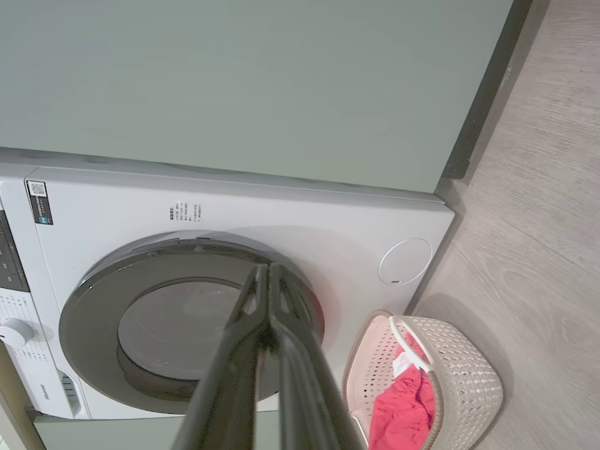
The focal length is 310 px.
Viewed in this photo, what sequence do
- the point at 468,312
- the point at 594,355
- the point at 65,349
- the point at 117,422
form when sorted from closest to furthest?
the point at 594,355
the point at 65,349
the point at 468,312
the point at 117,422

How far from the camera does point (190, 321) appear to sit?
60.5cm

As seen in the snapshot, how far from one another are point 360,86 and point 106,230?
439 millimetres

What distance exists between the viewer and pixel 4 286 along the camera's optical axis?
1.496 ft

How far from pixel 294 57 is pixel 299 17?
0.147 feet

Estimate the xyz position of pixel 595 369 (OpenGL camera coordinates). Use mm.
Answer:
(376, -183, -392)

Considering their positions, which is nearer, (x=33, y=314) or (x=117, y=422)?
(x=33, y=314)

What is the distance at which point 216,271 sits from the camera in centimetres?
50.7

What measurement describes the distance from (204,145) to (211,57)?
0.367ft

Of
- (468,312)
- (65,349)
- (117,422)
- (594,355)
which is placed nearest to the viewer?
(594,355)

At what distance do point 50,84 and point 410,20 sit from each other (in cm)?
48.0

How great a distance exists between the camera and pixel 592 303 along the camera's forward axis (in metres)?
0.41

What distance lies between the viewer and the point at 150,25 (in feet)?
1.20

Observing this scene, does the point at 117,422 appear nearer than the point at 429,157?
No

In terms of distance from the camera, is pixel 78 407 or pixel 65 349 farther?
pixel 78 407

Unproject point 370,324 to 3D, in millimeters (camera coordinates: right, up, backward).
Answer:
(144, -204, -627)

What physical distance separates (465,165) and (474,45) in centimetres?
21.3

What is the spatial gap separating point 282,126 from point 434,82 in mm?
238

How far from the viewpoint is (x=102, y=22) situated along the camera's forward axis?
0.35 m

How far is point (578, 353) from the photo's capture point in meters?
0.41

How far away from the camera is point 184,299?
0.56m

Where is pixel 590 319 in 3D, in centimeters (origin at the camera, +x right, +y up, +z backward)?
(37.7, -12.2, -40.8)

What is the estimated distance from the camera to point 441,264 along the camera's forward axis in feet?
2.21
